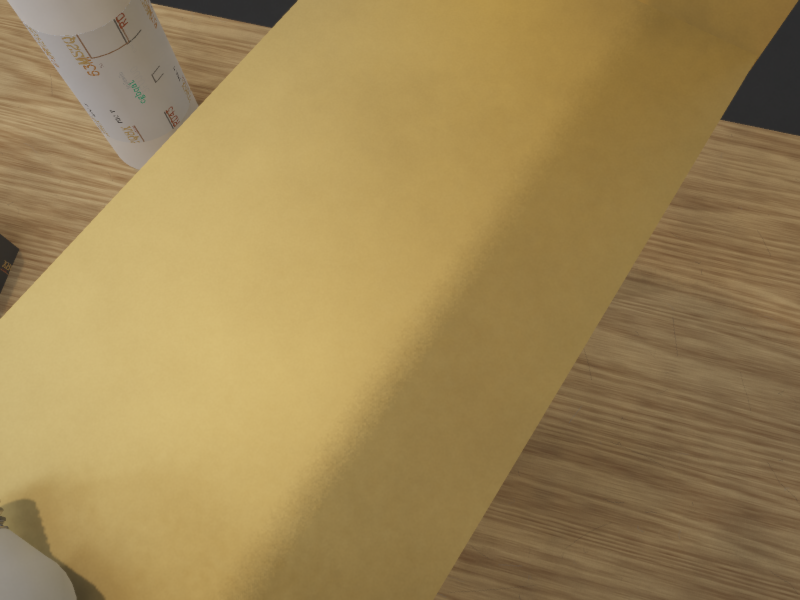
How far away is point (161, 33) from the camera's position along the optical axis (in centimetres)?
45.7

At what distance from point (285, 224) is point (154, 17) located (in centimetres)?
29.7

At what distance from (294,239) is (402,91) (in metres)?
0.07

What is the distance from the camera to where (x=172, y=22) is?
59.7 cm

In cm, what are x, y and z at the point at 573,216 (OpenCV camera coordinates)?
(5.9, -2.8, 22.8)

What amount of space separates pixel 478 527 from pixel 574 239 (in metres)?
0.27

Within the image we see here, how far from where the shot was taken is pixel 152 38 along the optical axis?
1.454 feet

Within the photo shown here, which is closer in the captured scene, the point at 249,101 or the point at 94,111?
the point at 249,101

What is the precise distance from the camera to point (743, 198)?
52.5 centimetres

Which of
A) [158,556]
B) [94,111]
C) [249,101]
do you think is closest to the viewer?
[158,556]

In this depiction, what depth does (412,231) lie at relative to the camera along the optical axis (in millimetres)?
227

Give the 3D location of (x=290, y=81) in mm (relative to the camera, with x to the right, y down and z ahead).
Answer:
(-41, -82, 250)

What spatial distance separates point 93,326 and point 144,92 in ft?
0.98

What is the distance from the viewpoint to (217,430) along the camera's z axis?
0.20 meters

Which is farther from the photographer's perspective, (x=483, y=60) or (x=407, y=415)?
(x=483, y=60)

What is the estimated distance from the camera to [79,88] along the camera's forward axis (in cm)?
45.0

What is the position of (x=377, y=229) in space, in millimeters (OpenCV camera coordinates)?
(-8, -24, 227)

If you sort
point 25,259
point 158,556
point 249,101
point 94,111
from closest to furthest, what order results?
point 158,556 → point 249,101 → point 94,111 → point 25,259

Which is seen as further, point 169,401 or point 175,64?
point 175,64

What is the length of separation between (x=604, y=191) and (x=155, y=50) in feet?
1.14

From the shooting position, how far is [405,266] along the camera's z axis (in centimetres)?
22.2

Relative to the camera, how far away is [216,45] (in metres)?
0.59

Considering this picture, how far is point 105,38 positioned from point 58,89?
7.71 inches
